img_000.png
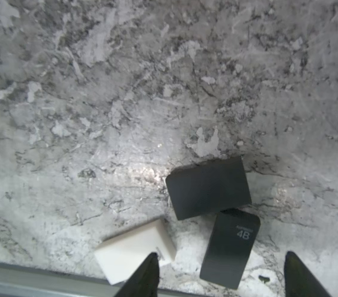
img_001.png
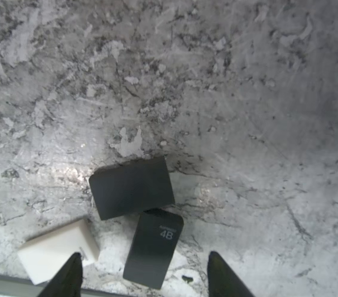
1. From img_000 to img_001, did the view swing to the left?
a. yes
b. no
b
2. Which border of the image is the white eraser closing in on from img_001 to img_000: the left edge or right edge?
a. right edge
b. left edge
a
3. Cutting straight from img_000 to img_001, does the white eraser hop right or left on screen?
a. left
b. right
a
